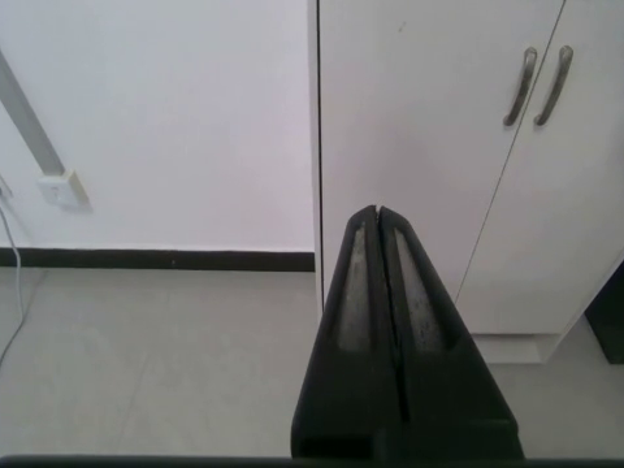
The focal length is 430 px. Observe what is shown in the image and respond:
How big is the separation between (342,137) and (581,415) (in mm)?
797

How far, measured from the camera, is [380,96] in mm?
461

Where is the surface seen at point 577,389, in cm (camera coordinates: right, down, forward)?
(57.7, 33.7, 87.9)

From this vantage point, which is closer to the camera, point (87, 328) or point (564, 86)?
point (564, 86)

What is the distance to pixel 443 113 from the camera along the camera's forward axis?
0.478 metres

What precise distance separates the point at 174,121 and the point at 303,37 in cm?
30.0

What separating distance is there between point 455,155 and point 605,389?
28.64 inches

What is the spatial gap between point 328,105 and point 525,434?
761mm

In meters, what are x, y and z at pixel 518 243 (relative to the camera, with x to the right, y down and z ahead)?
(0.317, 0.015, 0.635)

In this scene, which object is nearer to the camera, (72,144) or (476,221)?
(476,221)

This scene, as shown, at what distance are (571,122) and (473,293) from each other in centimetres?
34.0

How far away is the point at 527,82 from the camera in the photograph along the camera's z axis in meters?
0.441

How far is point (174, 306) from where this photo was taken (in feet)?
3.437

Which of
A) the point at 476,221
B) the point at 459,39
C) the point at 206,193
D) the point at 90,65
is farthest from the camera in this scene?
the point at 206,193

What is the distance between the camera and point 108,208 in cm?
98.8

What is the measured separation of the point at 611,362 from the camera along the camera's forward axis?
0.885 metres

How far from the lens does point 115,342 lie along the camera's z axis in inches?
39.02

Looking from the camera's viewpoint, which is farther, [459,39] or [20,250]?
[20,250]

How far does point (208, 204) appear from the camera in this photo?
3.167 ft

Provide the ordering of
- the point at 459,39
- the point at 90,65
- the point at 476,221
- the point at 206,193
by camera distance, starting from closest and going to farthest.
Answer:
the point at 459,39, the point at 476,221, the point at 90,65, the point at 206,193

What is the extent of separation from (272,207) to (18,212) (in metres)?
0.579

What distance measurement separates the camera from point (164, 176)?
0.915 meters

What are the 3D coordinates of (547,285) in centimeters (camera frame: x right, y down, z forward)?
(40.6, 8.8, 70.5)
